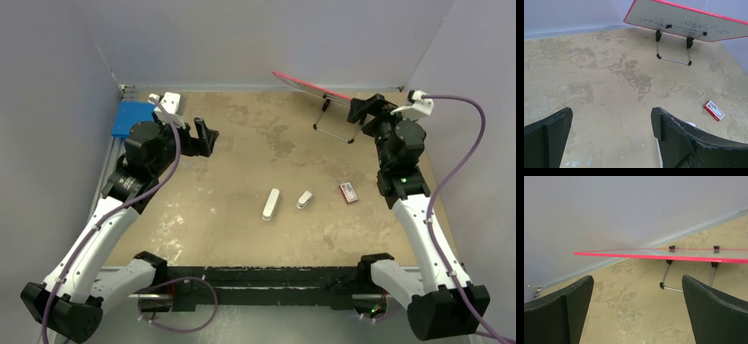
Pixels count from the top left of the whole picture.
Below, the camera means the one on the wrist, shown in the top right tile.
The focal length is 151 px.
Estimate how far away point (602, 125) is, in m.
0.441
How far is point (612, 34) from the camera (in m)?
0.632
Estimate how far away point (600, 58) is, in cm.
55.6
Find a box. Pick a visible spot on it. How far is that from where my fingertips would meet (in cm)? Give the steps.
Where the fingertips would meet: at (613, 110), depth: about 14.8 cm
Box: at (714, 109), depth: about 54.1 cm
Ahead = object depth - fingertip depth = 54.1 - 14.8 = 39.3 cm
Right of the fingertips: about 34.4 cm
Down from the fingertips: about 6.3 cm
Distance = sqrt(ahead^2 + right^2 + down^2) = sqrt(39.3^2 + 34.4^2 + 6.3^2) = 52.6 cm
